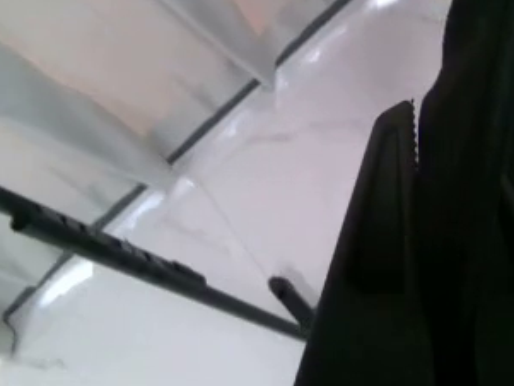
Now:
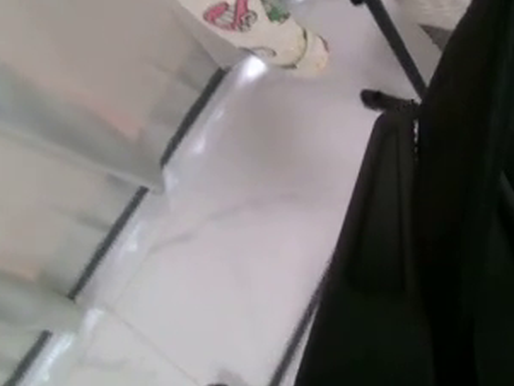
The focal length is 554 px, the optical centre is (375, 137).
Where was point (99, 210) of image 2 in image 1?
[213, 91]
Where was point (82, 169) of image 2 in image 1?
[208, 49]
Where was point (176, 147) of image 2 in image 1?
[293, 52]
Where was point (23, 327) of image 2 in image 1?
[125, 173]
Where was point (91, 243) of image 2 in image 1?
[198, 118]
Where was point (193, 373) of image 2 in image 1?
[261, 260]
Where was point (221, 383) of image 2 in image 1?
[284, 277]
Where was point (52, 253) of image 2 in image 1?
[163, 117]
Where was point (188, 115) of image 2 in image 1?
[312, 24]
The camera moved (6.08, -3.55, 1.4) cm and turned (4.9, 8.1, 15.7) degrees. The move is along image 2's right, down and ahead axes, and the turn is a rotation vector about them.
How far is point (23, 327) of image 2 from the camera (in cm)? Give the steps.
Same point in image 1: (125, 173)
Lens distortion: too large to triangulate
Estimated depth: about 124.4 cm
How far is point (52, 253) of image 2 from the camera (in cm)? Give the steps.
Same point in image 1: (163, 117)
Lens distortion: too large to triangulate
Estimated depth: about 132.3 cm
